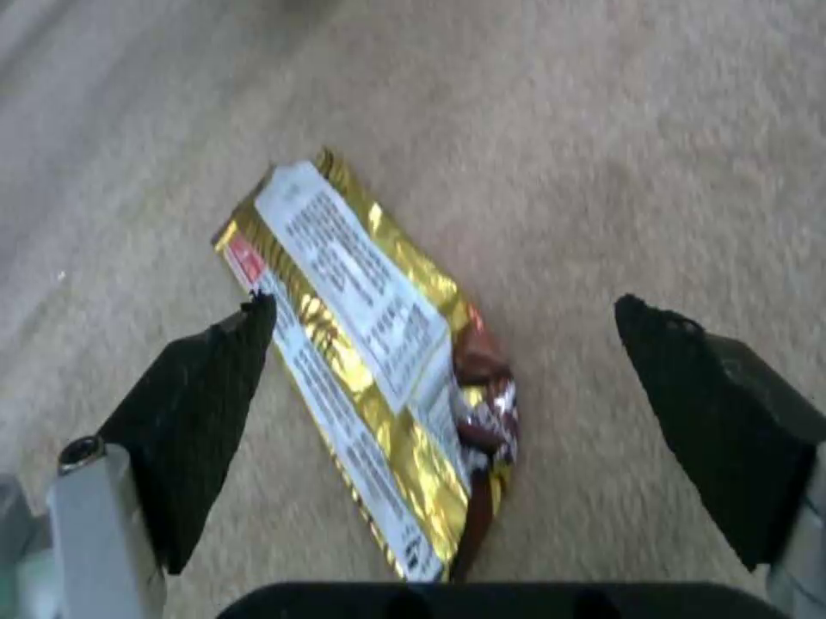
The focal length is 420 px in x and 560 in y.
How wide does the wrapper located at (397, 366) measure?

Around 7.6 centimetres, I'd say.

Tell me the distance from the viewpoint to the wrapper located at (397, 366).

That's 16.1 centimetres.

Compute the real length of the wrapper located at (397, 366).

It measures roughly 17.0 centimetres.

